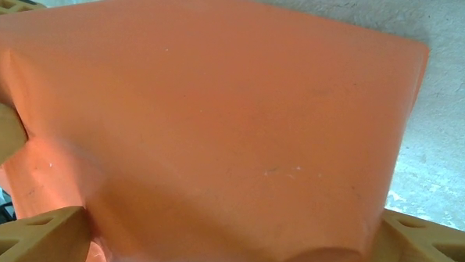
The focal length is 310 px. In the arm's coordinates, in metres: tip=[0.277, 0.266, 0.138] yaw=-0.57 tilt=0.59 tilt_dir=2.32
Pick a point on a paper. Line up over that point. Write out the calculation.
Paper: pixel (209, 120)
Where the gripper would land: (224, 221)
Offset right in the image: about -0.004 m
Offset up in the image: about 0.033 m
Image right, in the arm's axes = (cos(yaw), sin(yaw)) = (cos(-0.57), sin(-0.57)) = (0.842, -0.540)
Image up, in the arm's axes = (-sin(yaw), cos(yaw)) = (0.540, 0.842)
Move = offset right * image right + offset up * image up = -0.004 * (0.842, -0.540) + 0.033 * (0.540, 0.842) = (0.014, 0.030) m
Target = tip + move = (0.277, 0.266) + (0.014, 0.030) = (0.291, 0.296) m
Distance to move = sqrt(0.014^2 + 0.030^2) = 0.033 m
Lined up before the move (within 0.02 m)? 0.033 >= 0.02, so no
